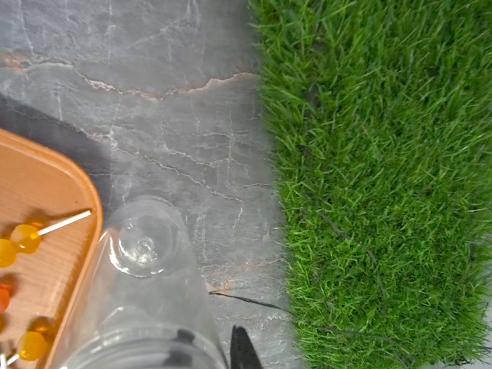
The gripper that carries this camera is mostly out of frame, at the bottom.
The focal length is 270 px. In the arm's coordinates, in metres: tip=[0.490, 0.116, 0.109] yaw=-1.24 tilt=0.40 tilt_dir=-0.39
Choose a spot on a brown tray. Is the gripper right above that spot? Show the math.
Brown tray: at (5, 183)
Going straight down, the gripper lands at: (175, 249)
Error right in the image ≈ -0.094 m
Error up in the image ≈ 0.045 m
Image right, in the arm's axes = (cos(yaw), sin(yaw)) = (cos(-1.24), sin(-1.24)) = (0.325, -0.946)
Image up, in the arm's axes = (-sin(yaw), cos(yaw)) = (0.946, 0.325)
Move = error right × image right + error up × image up = -0.094 × (0.325, -0.946) + 0.045 × (0.946, 0.325) = (0.012, 0.104) m
Goal = tip + move = (0.490, 0.116) + (0.012, 0.104) = (0.502, 0.220) m
Length of the move = √(0.012² + 0.104²) = 0.105 m
Lined up (within 0.02 m)? 0.105 ≥ 0.02, so no
